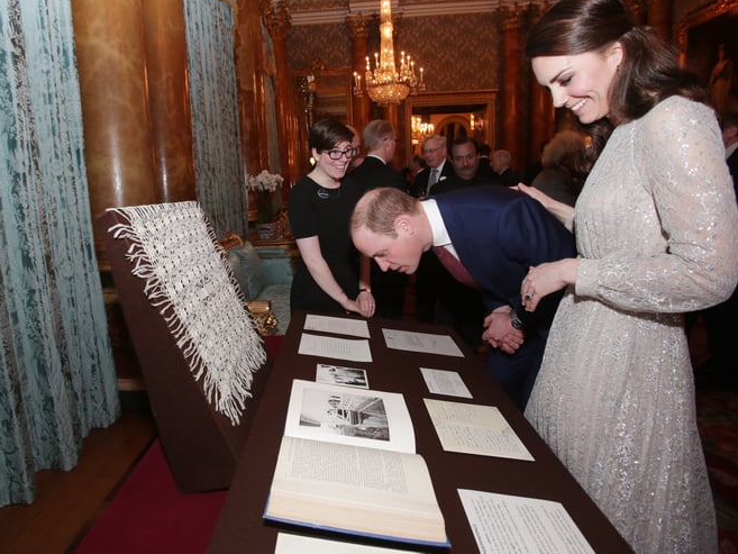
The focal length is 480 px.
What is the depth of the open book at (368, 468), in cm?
79.3
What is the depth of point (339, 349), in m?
1.48
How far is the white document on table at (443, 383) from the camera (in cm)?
126.2
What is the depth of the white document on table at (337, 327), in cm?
173.4
